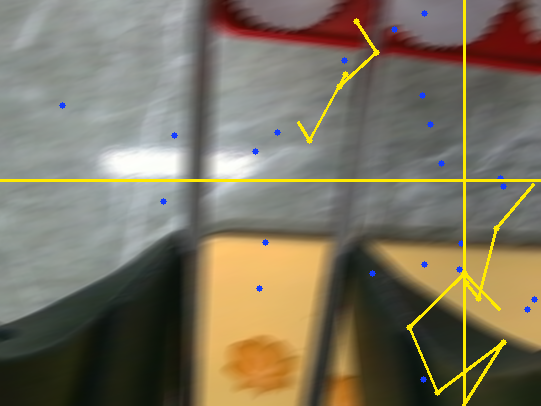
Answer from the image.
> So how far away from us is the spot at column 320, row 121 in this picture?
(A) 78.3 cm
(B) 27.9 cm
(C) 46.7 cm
B
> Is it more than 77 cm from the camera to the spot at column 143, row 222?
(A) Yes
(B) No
B
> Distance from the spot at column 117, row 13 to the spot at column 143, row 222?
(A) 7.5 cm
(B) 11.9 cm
B
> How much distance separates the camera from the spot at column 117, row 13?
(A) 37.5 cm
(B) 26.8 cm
B
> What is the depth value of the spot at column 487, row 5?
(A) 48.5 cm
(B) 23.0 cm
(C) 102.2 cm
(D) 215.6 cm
B
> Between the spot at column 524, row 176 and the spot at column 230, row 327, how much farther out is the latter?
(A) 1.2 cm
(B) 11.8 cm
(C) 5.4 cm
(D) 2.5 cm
C
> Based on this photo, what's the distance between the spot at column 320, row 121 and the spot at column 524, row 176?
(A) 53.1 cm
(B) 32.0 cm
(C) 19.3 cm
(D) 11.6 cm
D
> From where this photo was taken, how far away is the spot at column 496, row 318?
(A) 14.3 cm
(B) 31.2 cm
B
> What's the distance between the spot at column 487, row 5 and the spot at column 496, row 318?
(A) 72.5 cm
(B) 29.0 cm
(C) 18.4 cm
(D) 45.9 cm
C
